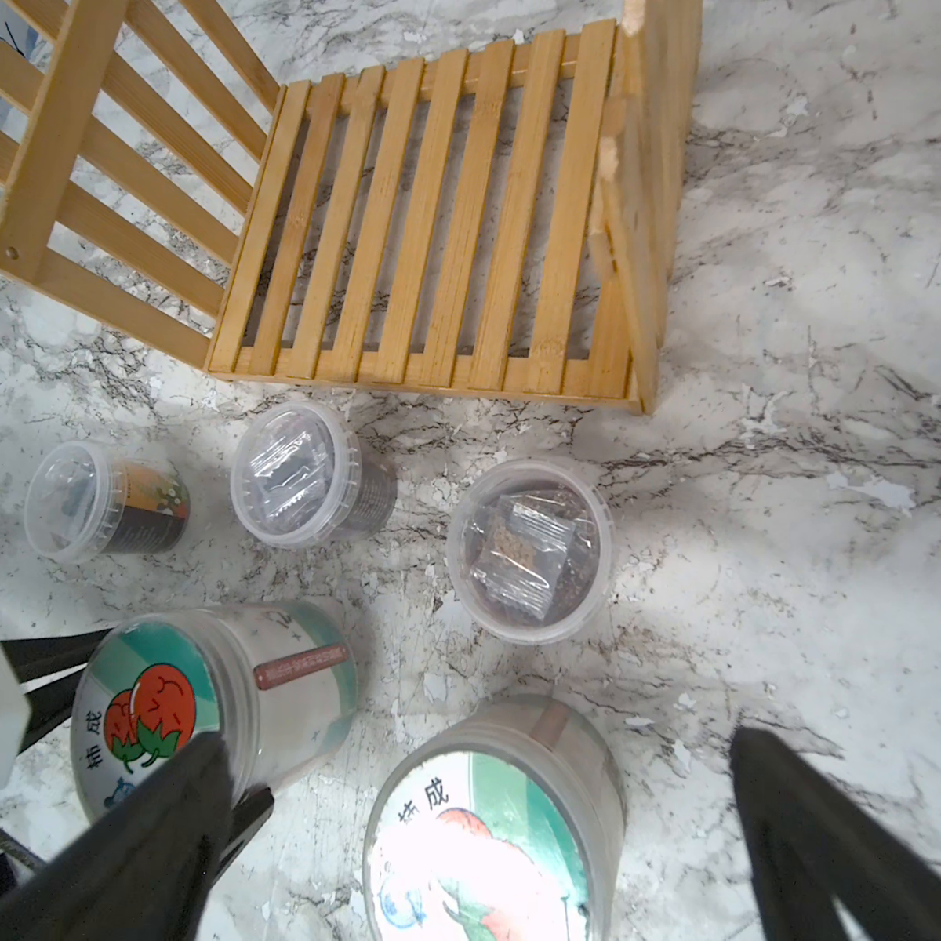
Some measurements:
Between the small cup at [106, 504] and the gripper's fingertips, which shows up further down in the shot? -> the gripper's fingertips
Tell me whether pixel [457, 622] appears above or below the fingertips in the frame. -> above
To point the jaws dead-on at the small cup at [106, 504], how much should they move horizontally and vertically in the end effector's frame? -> left by 0.212m, down by 0.066m
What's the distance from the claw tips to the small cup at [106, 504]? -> approximately 0.299m
